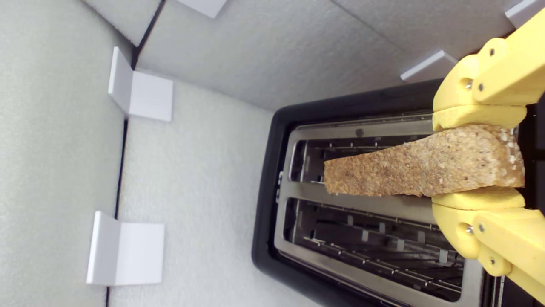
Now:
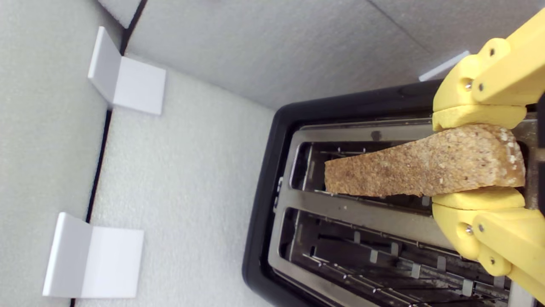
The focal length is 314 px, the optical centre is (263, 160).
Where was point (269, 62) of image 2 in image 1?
[265, 69]
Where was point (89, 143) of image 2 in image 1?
[113, 151]
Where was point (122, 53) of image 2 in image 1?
[134, 68]
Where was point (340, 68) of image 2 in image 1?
[329, 71]
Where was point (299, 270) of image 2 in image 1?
[301, 249]
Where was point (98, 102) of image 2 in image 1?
[117, 114]
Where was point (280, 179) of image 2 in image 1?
[280, 173]
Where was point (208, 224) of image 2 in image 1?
[219, 216]
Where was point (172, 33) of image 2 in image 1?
[178, 48]
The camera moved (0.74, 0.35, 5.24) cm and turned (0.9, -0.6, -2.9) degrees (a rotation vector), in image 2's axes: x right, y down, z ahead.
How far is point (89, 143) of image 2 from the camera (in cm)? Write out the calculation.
Match in image 1: (113, 151)
Lens distortion: small
With the camera's turn undone = (113, 151) rotated by (-0.9, 0.6, 2.9) degrees = (118, 149)
Parallax in x = 118 - 89 = 29 px
Pixels from centre = 118 - 263 = -145 px
Depth = (focal length * move right - pixels from centre * move ahead) / parallax = (314 * 0.74 - (-145) * 5.24) / 29 = (232.36 - (-759.8)) / 29 = 992.16 / 29 = 34.2 cm
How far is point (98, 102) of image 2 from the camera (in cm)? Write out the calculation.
Match in image 1: (117, 114)
Lens distortion: small
With the camera's turn undone = (117, 114) rotated by (-0.9, 0.6, 2.9) degrees = (124, 112)
Parallax in x = 124 - 98 = 26 px
Pixels from centre = 124 - 263 = -139 px
Depth = (focal length * move right - pixels from centre * move ahead) / parallax = (314 * 0.74 - (-139) * 5.24) / 26 = (232.36 - (-728.36)) / 26 = 960.72 / 26 = 37.0 cm
